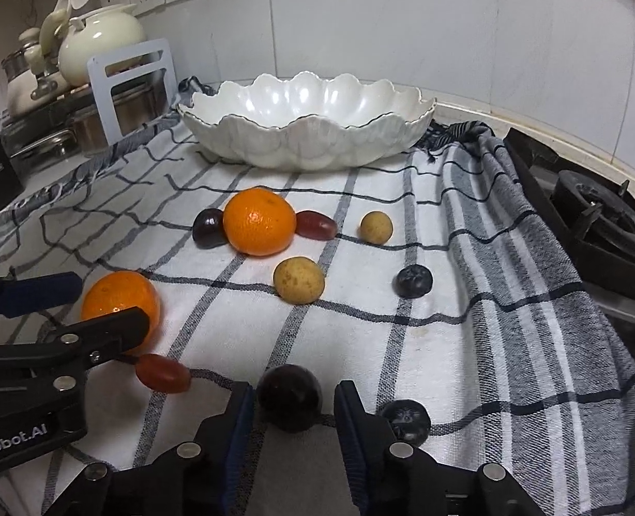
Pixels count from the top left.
Operator: From where the camera is, is the dark plum at (289, 397) the more distant one compared to the spot at (92, 95)? Write 1 for yes and 0 for no.
Robot: 0
Operator: Estimate how far the dark plum at (289, 397) lies from the spot at (398, 266) in the physical scene. I need it in cm. Digits only.
Robot: 11.7
Operator: The spot at (126, 424) is how far from the camera? I need it in cm. Digits only.
Robot: 11.5
Operator: Tell me the distance from the viewpoint to the spot at (247, 389). I need it in cm. Digits only.
Robot: 10.4
Operator: please estimate depth for the spot at (398, 266)
I need it in cm. Digits only.
Robot: 19.9
Operator: Need depth of the spot at (314, 184) from the camera. I need it in cm. Digits only.
Robot: 28.3
Operator: In the actual world, the spot at (314, 184) is how far from the spot at (92, 95)? I need it in cm. Digits only.
Robot: 37.4
